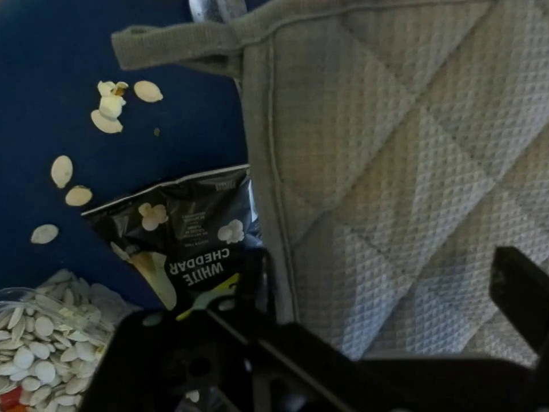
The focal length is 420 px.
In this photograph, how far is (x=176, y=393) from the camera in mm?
108

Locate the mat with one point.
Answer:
(420, 142)

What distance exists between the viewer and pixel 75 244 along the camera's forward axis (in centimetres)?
32.8

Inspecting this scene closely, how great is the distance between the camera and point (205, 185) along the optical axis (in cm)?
29.7

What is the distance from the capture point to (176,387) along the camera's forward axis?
0.357 ft

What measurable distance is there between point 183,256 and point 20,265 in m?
0.135

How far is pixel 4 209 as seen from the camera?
0.315 meters

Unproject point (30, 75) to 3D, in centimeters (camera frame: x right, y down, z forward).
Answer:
(-15.5, -8.3, 27.8)

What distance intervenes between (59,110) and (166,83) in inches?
2.86

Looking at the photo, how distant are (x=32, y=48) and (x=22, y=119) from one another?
48 mm

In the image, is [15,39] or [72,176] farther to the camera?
[72,176]

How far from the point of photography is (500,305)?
14.7 cm

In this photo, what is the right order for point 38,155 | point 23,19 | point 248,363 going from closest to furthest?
point 248,363 → point 23,19 → point 38,155

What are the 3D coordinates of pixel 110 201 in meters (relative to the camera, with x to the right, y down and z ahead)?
(-0.119, -0.003, 0.314)

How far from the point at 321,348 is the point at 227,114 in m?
0.232

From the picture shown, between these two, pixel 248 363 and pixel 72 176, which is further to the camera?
pixel 72 176

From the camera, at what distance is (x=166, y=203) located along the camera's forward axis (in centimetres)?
29.6

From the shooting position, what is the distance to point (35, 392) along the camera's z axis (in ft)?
1.098
